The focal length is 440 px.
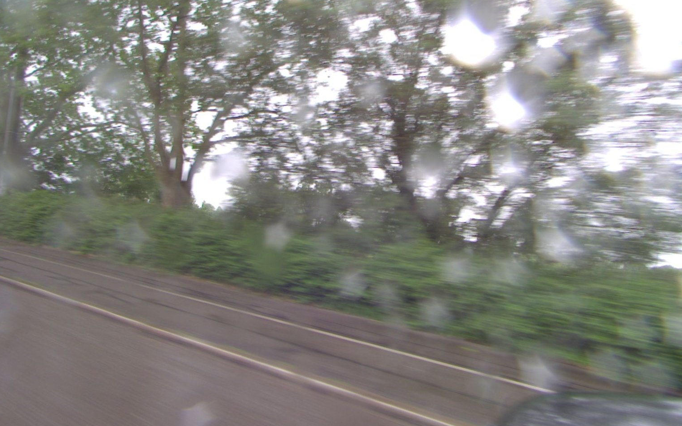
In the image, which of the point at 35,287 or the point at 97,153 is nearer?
the point at 35,287

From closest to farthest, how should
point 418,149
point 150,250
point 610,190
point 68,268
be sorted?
1. point 610,190
2. point 418,149
3. point 68,268
4. point 150,250

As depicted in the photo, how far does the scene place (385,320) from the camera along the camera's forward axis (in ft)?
28.0

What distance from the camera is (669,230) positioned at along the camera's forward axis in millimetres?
7235

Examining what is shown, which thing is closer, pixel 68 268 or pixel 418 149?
pixel 418 149

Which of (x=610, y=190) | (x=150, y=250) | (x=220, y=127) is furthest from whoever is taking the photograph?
(x=220, y=127)

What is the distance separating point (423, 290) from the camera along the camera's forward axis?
8.12 metres

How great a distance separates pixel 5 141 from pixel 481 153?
21229 mm

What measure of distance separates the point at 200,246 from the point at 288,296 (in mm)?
2895

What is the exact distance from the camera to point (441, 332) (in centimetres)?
802

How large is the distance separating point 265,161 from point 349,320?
23.3ft

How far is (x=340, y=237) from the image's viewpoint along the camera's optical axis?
10.2m

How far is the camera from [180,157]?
15.7 meters

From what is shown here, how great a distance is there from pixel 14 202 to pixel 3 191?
3.04 m

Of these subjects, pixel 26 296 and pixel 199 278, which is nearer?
pixel 26 296

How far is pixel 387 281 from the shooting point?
339 inches

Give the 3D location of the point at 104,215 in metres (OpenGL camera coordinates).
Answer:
(-7.18, -0.07, -13.27)

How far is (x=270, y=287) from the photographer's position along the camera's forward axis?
10.2m

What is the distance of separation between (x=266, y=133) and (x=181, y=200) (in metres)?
5.62

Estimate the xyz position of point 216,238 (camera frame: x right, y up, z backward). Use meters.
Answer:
(-3.14, -0.61, -11.02)

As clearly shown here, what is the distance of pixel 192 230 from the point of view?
1210cm

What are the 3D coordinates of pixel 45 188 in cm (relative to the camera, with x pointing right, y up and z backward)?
(-1329, 105, -1962)

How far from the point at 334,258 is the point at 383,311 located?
5.04 ft
